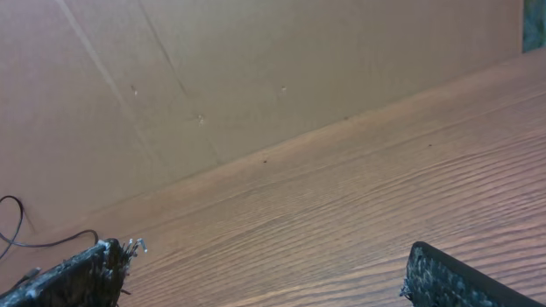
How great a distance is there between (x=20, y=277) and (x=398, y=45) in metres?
0.877

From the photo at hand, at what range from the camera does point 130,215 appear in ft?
2.001

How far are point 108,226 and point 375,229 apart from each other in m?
0.555

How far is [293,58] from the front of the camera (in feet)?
1.865

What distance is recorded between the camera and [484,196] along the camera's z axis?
31.1 cm

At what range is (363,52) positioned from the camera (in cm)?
56.6

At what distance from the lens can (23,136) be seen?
63.1 cm

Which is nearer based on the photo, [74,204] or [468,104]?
[468,104]

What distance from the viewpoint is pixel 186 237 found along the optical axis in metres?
0.459

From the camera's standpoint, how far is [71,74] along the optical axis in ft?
1.886

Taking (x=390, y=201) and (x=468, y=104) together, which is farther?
(x=468, y=104)

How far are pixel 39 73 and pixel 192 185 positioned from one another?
387 mm

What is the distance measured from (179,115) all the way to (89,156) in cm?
24.3

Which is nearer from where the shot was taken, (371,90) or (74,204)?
(371,90)

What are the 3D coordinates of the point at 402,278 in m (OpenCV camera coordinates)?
(0.122, 0.118, 0.267)

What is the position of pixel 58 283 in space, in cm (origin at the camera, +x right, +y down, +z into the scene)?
(-5.2, 3.1, 6.8)

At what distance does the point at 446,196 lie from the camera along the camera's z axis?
13.01 inches

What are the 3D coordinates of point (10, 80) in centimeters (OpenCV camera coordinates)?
(-54.4, -15.1, 57.8)

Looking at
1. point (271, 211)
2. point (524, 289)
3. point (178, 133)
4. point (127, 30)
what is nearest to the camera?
point (524, 289)

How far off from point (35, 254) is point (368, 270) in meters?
0.720

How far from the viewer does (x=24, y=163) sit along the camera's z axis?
658mm

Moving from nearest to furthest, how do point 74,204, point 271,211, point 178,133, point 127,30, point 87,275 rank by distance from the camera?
point 87,275 < point 271,211 < point 127,30 < point 178,133 < point 74,204

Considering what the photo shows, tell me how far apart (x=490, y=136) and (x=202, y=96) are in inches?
19.84
